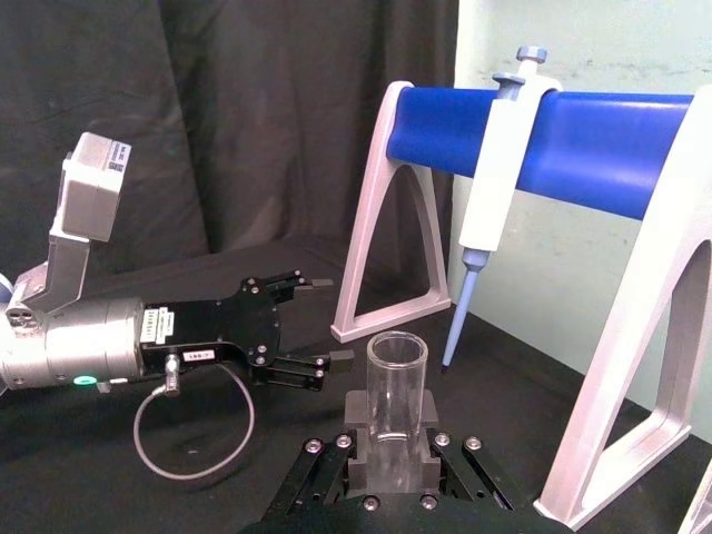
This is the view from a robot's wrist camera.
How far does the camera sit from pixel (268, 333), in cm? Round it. 32 centimetres, roughly.
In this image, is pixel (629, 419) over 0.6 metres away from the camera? No
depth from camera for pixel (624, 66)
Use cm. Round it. Depth: 60 centimetres.
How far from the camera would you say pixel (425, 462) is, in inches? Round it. 5 inches.
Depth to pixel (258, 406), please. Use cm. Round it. 41 centimetres from the camera.
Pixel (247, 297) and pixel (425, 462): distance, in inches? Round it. Estimated: 9 inches.
